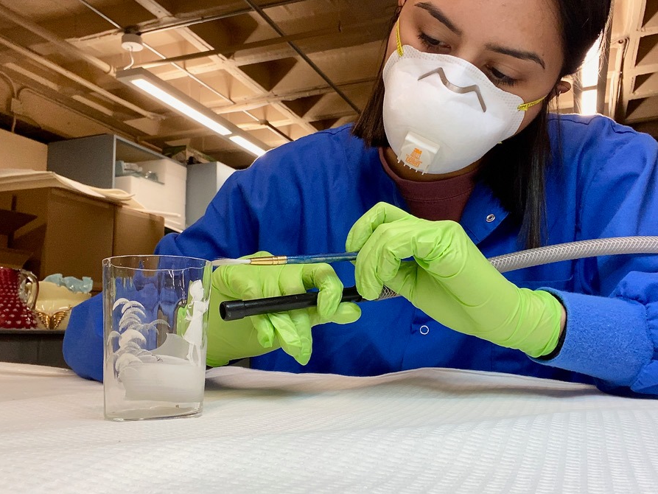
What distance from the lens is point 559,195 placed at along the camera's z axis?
3.52 ft

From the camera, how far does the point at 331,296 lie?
71 cm

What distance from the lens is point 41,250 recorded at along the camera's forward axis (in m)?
3.09

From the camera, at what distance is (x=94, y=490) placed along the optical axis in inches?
11.8

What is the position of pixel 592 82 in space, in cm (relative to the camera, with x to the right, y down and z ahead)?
(149, -93, 354)

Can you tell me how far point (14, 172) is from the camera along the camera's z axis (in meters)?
3.15

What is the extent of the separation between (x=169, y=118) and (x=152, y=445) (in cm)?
536

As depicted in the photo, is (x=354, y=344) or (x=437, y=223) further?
(x=354, y=344)

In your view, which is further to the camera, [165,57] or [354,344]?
[165,57]

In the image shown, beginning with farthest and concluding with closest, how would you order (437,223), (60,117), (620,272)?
1. (60,117)
2. (620,272)
3. (437,223)

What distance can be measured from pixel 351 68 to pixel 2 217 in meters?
2.72

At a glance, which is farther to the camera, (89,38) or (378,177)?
(89,38)

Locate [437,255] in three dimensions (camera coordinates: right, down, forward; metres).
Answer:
(0.12, 0.01, 0.71)

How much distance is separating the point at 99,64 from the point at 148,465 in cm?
447

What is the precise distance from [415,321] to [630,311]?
362mm

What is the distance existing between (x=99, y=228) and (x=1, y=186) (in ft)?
1.84

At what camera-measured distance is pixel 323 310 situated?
717 mm

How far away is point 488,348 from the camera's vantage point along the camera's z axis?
1022mm

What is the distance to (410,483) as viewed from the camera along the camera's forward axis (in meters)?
0.34

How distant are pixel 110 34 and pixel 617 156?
145 inches

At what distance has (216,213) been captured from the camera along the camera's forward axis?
114cm

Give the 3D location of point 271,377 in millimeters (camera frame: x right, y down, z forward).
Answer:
(-83, 190, 888)

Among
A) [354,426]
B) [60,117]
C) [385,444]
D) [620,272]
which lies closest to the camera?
[385,444]
